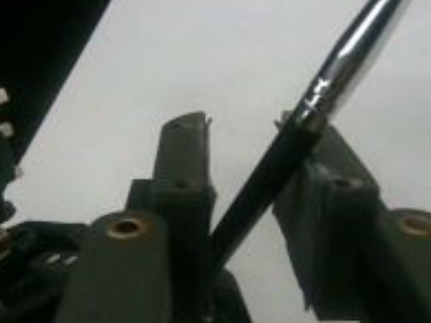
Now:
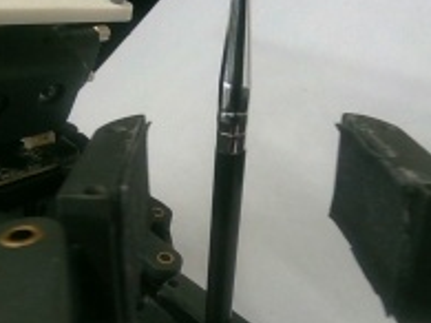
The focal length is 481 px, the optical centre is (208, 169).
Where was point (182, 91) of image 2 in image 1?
[147, 86]
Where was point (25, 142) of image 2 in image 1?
moved
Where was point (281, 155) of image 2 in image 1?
[249, 128]
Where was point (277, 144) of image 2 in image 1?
[243, 118]
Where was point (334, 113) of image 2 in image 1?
[291, 77]
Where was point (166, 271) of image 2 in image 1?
moved
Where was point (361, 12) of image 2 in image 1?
out of view
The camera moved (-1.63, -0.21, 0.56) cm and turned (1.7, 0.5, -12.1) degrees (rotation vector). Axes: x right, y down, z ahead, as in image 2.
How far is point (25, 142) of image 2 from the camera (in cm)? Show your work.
In image 1: it moved, so can't triangulate
Estimated depth ≈ 16.3 cm
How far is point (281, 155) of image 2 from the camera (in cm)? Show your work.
In image 1: (249, 128)
Lens distortion: small
Corrected for the turn = (249, 128) rotated by (-1.7, -0.5, 12.1) degrees = (251, 151)
Shift in x = 251 − 281 = -30 px
Pixels from centre = 251 − 208 = 43 px
Depth = (focal length × move right − pixels from centre × move ahead) / shift = (481 × (-1.63) − 43 × 0.56) / (-30) = (-784.03 − 24.08) / (-30) = -808.11 / (-30) = 26.9 cm
